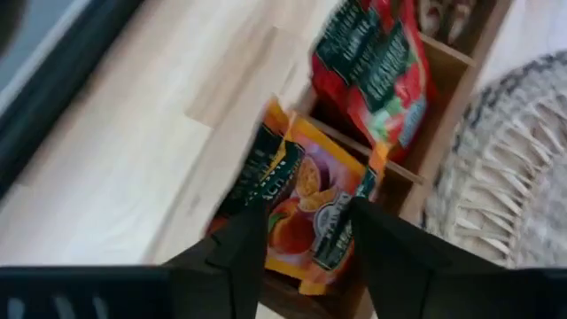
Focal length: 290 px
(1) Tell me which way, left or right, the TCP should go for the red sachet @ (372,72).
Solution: Right.
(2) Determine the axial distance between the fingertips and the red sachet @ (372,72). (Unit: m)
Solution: Roughly 0.045 meters.
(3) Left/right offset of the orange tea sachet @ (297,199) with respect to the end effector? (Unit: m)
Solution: 0.005 meters to the left.
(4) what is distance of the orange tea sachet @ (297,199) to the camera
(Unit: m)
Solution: Roughly 0.120 meters.
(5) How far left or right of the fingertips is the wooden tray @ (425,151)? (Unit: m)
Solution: 0.064 meters to the right.
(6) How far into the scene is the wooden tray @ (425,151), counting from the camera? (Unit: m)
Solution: Roughly 0.152 meters.
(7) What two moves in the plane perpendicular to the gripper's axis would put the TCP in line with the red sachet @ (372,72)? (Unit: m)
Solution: 0.031 meters to the right, 0.049 meters up.
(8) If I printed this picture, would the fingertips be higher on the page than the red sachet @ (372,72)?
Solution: No.
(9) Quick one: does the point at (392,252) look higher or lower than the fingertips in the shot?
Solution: Lower.
